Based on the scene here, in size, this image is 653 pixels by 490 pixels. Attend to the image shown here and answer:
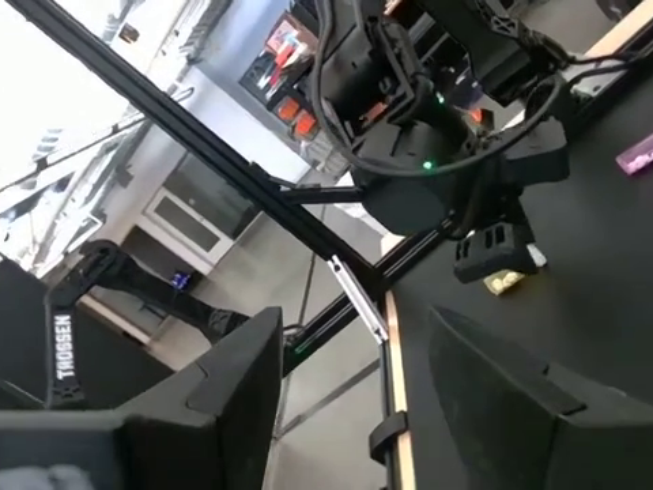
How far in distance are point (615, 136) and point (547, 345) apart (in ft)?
0.907

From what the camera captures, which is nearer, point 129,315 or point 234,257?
point 129,315

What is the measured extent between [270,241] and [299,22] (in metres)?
2.509

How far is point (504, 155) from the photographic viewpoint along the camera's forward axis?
14.47 inches

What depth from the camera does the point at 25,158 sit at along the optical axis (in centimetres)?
385.7

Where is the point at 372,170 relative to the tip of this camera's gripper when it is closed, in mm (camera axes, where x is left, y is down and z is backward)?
(-25, -71, -203)

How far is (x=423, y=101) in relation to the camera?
334 millimetres

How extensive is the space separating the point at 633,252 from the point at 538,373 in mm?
399

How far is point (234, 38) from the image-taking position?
447.6 cm

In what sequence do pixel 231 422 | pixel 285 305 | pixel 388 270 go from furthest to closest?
pixel 285 305 > pixel 388 270 > pixel 231 422

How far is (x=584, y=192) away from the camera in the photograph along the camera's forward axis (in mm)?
493

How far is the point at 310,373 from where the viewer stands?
8.747ft

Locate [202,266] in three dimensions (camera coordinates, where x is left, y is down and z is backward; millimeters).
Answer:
(1508, 254, -5259)

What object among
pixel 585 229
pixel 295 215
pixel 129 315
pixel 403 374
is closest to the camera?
pixel 585 229

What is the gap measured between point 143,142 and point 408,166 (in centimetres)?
504.9

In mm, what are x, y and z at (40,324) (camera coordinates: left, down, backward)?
(1317, 365, -1955)

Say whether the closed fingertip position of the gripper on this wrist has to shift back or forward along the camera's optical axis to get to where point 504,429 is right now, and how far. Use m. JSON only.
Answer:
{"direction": "back", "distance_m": 0.038}

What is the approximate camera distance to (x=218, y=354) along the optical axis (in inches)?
2.96

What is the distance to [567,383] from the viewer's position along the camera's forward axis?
67 mm

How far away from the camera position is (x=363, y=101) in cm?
35.8

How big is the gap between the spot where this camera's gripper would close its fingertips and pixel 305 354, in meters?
0.708

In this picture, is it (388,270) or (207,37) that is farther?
(207,37)

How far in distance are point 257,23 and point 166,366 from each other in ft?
11.748

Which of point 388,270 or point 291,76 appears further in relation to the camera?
point 291,76

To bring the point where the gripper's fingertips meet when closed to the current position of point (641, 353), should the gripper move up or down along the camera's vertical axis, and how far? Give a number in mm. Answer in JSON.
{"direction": "down", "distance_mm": 60}

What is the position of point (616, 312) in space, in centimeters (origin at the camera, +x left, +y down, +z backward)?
(-23.8, 5.5, -36.6)

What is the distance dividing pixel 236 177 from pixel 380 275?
27.5cm
